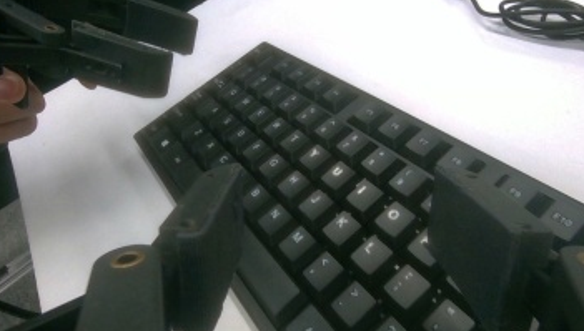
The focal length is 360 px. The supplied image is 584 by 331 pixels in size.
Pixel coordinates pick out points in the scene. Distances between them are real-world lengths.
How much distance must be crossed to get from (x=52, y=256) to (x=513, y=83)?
0.309 meters

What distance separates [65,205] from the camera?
0.872 feet

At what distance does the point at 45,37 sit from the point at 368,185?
15.1 centimetres

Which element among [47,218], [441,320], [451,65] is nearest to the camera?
[441,320]

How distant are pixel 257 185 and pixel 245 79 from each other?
0.103 m

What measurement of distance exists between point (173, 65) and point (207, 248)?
322mm

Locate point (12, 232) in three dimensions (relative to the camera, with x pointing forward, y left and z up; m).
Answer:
(1.298, 0.987, -0.236)

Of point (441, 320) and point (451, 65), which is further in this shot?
point (451, 65)

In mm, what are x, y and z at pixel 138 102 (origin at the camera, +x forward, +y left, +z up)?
(331, 138, 57)

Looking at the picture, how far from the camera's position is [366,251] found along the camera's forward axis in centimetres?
15.0

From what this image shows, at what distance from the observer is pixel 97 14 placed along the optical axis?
0.213 meters

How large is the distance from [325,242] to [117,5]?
0.590 feet

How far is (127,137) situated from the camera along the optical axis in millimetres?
299

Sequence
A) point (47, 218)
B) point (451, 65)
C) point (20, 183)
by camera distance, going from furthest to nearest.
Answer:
point (20, 183), point (47, 218), point (451, 65)

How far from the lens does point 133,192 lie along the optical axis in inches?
9.97

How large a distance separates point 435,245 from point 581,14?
0.219m

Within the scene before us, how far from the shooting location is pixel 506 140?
190 millimetres

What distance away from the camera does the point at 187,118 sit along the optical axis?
0.258 metres

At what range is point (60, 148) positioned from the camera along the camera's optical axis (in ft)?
1.041

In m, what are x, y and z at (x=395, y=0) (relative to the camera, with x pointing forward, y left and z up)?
(0.316, -0.092, 0.146)

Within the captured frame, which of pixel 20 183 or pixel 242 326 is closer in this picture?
pixel 242 326

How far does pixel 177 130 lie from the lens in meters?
0.253

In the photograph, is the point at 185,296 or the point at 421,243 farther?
the point at 421,243
